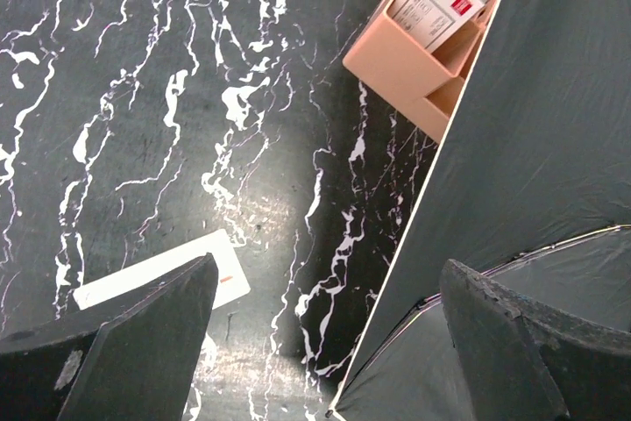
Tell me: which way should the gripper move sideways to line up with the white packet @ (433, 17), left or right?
Right

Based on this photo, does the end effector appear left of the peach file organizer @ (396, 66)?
Yes

